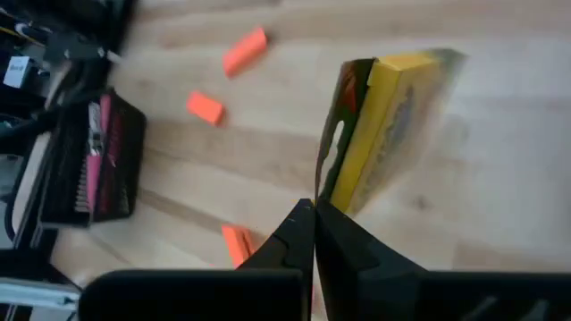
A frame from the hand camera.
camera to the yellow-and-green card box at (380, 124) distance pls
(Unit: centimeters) 10.9cm
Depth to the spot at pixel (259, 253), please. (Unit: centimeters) 6.6cm
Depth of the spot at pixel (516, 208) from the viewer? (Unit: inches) 6.6in
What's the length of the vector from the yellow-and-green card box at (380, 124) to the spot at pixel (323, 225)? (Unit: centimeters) 4.8cm
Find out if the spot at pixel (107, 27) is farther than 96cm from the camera no
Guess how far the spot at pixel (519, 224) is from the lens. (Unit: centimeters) 16.6cm
